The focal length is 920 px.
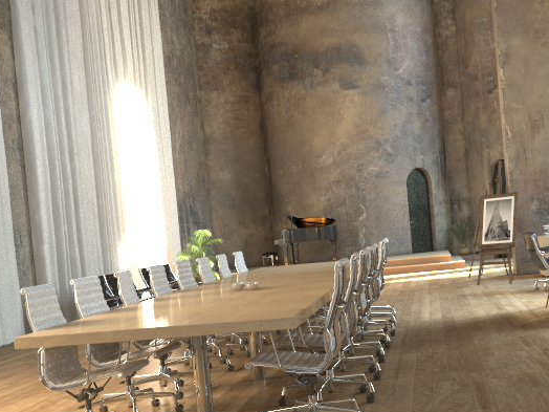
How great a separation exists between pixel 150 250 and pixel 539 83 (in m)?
8.25

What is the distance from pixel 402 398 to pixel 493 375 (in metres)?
0.96

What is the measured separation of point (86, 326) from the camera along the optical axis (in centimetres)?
546

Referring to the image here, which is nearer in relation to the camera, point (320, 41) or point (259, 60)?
point (320, 41)

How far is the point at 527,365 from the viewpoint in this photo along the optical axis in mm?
7148

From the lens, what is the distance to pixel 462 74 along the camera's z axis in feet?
84.4

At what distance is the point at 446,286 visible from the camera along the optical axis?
16202 millimetres

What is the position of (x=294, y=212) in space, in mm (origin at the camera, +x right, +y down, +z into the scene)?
(559, 185, 25274)

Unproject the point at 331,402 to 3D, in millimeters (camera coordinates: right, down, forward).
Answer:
(349, 1198, 5557)

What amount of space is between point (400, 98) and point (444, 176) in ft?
8.71

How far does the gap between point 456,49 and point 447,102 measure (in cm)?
145

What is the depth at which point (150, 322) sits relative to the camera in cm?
534

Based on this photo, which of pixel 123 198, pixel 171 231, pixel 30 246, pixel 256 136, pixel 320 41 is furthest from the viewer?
pixel 256 136

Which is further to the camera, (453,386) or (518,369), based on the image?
(518,369)

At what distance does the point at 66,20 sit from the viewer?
15.7 metres

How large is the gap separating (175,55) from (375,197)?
633 centimetres

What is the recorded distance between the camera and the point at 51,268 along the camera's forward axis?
45.7 feet

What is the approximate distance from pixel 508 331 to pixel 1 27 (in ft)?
28.0

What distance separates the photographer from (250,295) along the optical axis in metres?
6.98

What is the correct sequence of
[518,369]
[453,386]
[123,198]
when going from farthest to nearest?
[123,198], [518,369], [453,386]

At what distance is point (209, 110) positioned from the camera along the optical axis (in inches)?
1002

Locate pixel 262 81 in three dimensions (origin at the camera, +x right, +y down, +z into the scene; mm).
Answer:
(-342, -3511, 26454)

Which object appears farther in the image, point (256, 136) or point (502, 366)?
point (256, 136)
